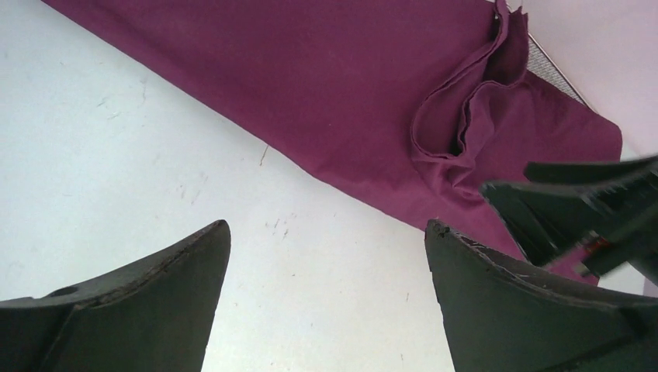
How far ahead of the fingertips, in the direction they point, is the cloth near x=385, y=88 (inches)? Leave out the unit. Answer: 8.8
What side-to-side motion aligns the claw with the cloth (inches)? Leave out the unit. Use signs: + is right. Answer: +2.4
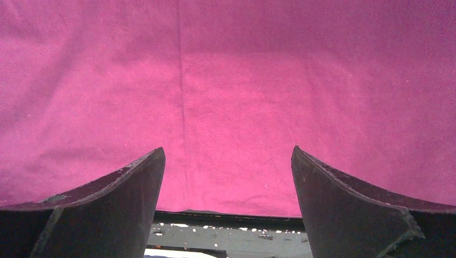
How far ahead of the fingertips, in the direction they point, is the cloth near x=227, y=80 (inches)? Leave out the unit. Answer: 4.9
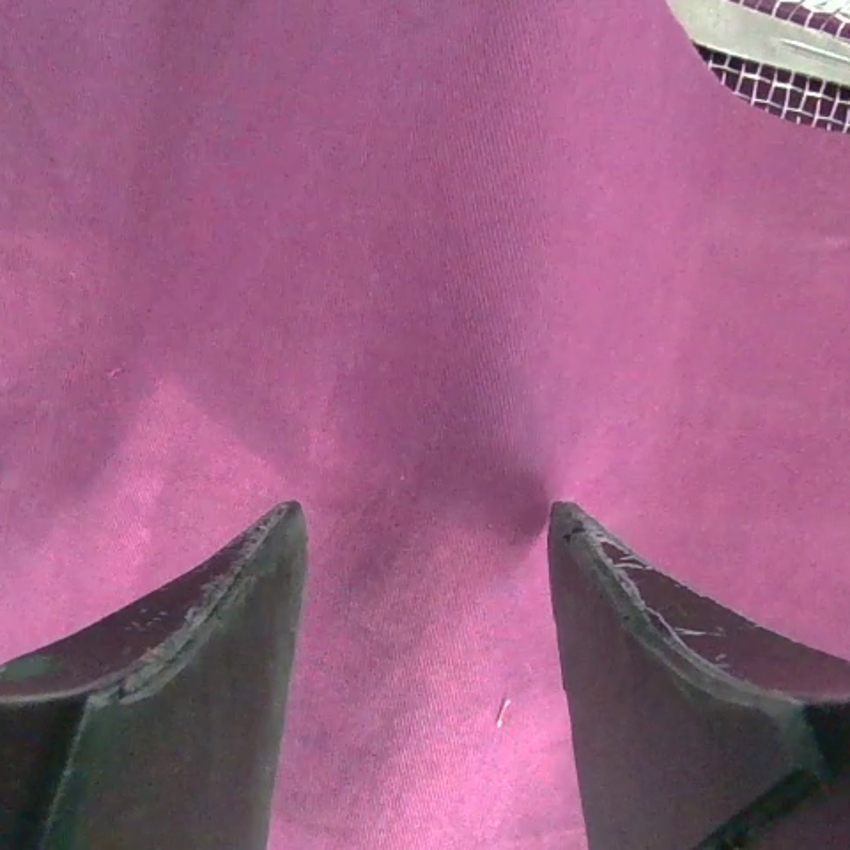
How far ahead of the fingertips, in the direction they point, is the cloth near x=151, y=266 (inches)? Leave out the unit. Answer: 2.4
